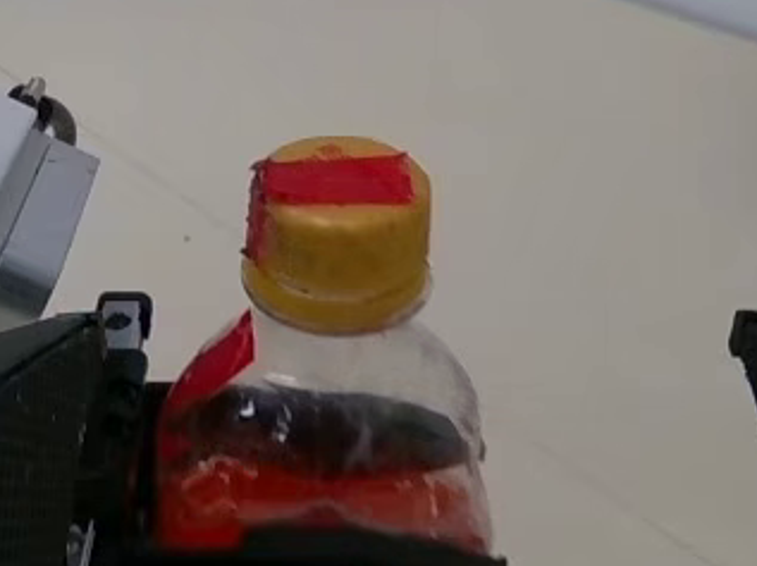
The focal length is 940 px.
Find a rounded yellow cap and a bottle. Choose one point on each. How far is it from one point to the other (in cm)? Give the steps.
Rounded yellow cap: at (337, 249), depth: about 14.6 cm
Bottle: at (325, 411), depth: about 16.7 cm
Difference across the image: about 2.9 cm
Depth difference = 16.7 - 14.6 = 2.1 cm
Straight-line distance = sqrt(difference across the image^2 + depth difference^2) = sqrt(2.9^2 + 2.1^2) = 3.6 cm
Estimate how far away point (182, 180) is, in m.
0.496
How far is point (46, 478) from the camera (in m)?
0.084
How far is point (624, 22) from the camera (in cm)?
65.2
